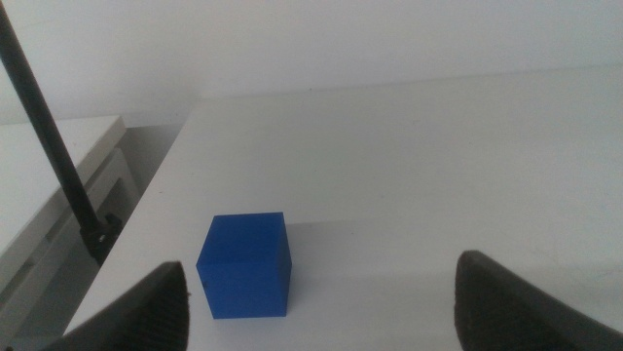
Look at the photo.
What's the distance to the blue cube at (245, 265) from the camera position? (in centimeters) Approximately 25.3 centimeters
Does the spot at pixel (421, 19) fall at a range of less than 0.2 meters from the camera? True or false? False
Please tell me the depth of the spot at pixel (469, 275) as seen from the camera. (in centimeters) Approximately 10.6 centimeters
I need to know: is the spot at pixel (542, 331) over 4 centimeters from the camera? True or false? True
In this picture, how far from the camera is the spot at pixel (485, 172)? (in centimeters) Approximately 40.1 centimeters
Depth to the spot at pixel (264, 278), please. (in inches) Approximately 10.2 inches
